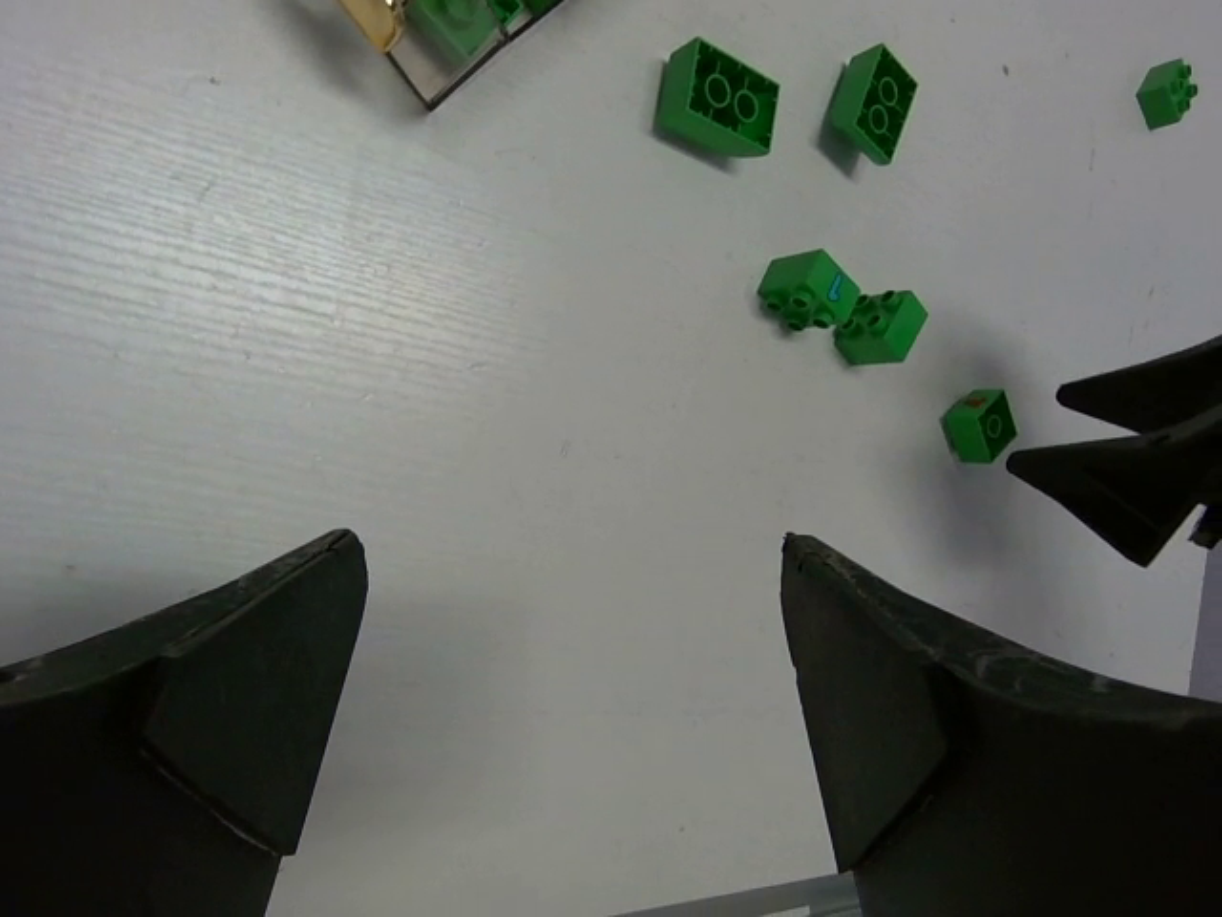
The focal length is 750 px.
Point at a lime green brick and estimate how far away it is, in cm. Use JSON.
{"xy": [881, 333], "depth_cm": 36.3}
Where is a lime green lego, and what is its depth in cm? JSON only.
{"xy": [978, 428], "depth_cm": 42.0}
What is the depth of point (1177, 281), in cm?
58.6
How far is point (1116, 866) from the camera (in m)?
0.057
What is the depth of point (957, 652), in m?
0.086
